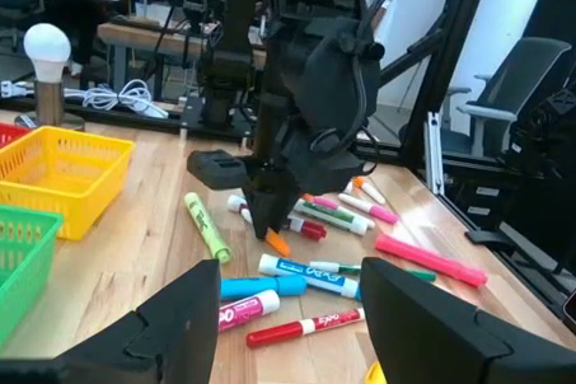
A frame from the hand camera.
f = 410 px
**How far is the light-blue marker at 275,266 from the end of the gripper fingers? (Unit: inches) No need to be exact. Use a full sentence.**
The straight-line distance between the gripper tips and the light-blue marker at 275,266 is 11 in.

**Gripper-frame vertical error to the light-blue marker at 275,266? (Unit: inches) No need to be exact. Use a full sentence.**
For the arm to point straight at the light-blue marker at 275,266, its up/down shift in the gripper frame is 5 in down.

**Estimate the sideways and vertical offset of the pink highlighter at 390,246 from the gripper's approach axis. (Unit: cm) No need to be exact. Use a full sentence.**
To line the gripper up with the pink highlighter at 390,246 in its own frame, it should move 14 cm right and 15 cm down.

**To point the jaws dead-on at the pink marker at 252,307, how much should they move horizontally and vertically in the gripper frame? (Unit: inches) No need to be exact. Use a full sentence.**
The in-plane displacement from the gripper axis to the pink marker at 252,307 amounts to 1 in left and 5 in down.

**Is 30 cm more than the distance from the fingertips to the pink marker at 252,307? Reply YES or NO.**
YES

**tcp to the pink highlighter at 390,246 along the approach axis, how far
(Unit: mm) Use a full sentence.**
Along the tool axis, the pink highlighter at 390,246 sits beyond the tool tip by 330 mm.

